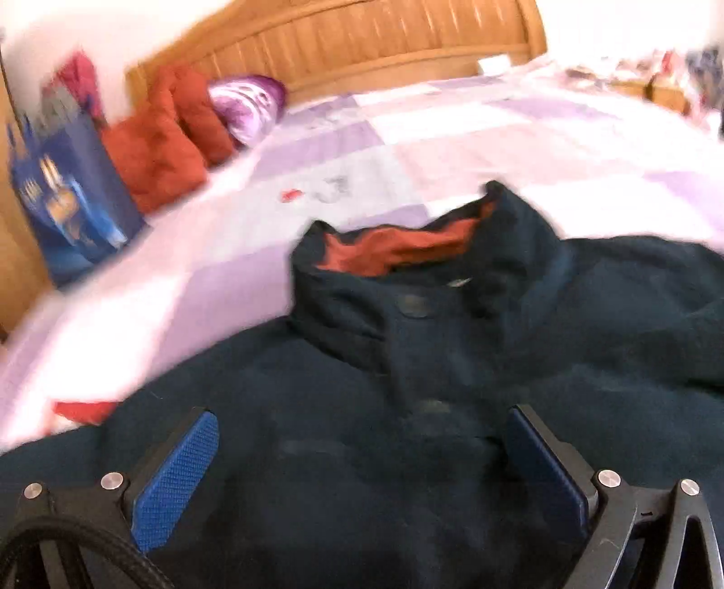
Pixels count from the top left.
What depth would a depth sensor at the camera report for the surface at <588, 479>?
A: 2.0 inches
B: 1.0 inches
C: 0.2 inches
D: 0.5 inches
A

Tell me the distance from the viewpoint to the surface at <392, 277>.
A: 2.1 inches
B: 8.0 inches
C: 4.1 inches
B

Could you work out the distance between the surface at <301, 537> and the surface at <392, 277>?
A: 2.1 inches
B: 6.4 inches
C: 3.7 inches
B

Compare the depth of the surface at <523, 434> and the surface at <321, 265>; which is closer to the camera?
A: the surface at <523, 434>
B: the surface at <321, 265>
A

